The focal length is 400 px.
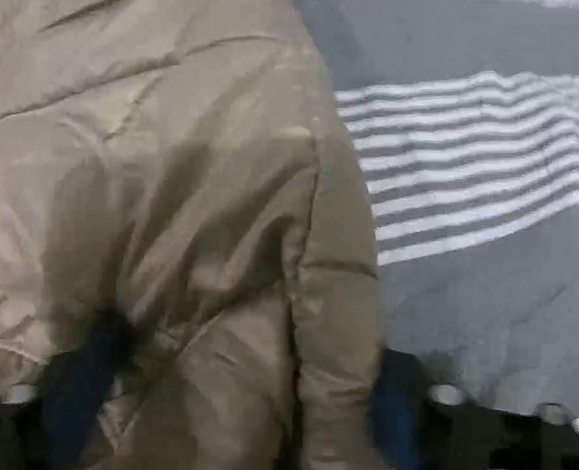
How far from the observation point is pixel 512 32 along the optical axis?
0.211m

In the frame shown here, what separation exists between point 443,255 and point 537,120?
0.102 m

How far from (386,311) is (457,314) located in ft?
0.097

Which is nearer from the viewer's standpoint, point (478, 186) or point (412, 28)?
point (478, 186)

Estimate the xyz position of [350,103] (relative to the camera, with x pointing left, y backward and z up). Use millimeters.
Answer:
(-31, -185, 62)

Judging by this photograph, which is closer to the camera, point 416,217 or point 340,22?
point 416,217

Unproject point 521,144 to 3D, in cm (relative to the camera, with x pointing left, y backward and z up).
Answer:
(-11.8, -17.4, 4.2)

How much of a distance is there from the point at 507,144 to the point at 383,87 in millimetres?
69

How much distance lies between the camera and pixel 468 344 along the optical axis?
0.142m

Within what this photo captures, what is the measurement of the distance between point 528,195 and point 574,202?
29 mm

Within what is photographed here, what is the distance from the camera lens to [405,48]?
0.201 meters

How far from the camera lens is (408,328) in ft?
0.477

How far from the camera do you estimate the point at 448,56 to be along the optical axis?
7.83 inches

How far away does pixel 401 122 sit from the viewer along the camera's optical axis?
0.180 meters

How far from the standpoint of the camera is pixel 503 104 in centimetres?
18.4

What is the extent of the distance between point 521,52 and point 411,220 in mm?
150

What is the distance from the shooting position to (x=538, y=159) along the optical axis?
171mm

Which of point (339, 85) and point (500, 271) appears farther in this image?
point (339, 85)

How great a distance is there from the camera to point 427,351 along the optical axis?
0.141 meters

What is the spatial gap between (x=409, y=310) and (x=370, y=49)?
13.9cm

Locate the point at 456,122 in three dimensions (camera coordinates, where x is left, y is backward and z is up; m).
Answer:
(-0.084, -0.180, 0.053)
